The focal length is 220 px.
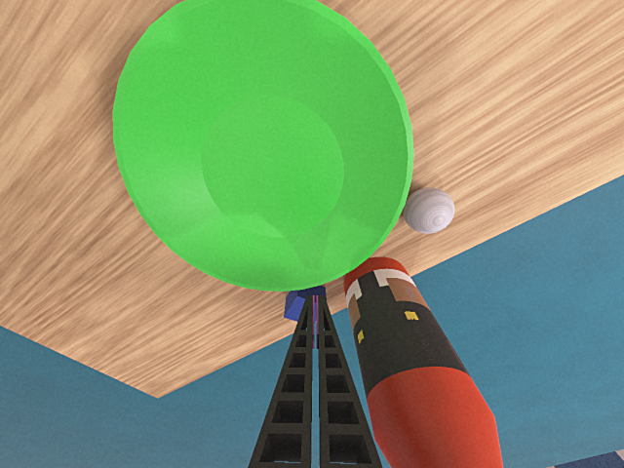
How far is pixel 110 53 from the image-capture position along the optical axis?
0.109 m

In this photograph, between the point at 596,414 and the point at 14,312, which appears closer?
the point at 14,312

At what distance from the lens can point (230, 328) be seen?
0.211 metres

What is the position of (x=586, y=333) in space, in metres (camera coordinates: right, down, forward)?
(0.279, 0.102, 0.226)

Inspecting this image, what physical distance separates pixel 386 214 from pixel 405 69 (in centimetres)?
7.5

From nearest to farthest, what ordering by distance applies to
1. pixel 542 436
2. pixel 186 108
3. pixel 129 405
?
pixel 186 108 → pixel 129 405 → pixel 542 436

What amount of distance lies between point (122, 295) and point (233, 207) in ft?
0.447

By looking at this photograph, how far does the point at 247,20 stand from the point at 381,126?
0.072m

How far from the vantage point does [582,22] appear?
106 millimetres

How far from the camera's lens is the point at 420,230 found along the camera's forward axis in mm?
135

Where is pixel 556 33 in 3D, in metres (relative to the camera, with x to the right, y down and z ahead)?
(0.119, -0.097, 0.108)

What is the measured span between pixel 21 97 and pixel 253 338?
0.734ft

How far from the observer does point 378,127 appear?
113 mm

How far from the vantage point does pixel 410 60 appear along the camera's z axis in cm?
11.2

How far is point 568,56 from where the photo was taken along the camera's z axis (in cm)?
11.3

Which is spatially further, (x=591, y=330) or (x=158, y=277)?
(x=591, y=330)

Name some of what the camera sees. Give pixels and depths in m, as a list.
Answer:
- block (298, 299): 0.165 m
- ball (428, 210): 0.126 m
- plate (263, 140): 0.126 m
- bottle (414, 376): 0.098 m

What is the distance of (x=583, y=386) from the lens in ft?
0.914
